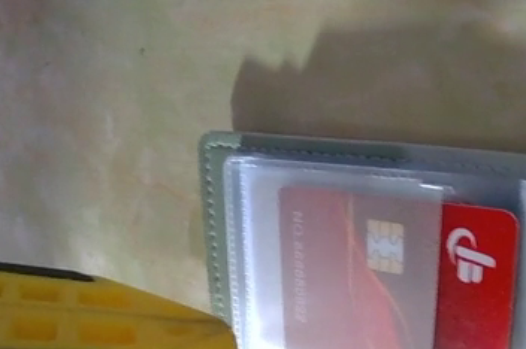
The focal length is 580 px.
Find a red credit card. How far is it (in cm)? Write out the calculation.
Position in the image: (477, 258)
Edge pixels: (435, 335), (508, 340)
Size in pixels = sqrt((508 - 435)**2 + (340 - 335)**2) = 73 px
Actual size ~ 1.5 cm
Depth = focal length * actual size / size in pixels = 580 * 1.5 / 73 = 11.9 cm
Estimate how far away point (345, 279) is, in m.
0.129
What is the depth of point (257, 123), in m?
0.146
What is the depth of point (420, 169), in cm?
11.5
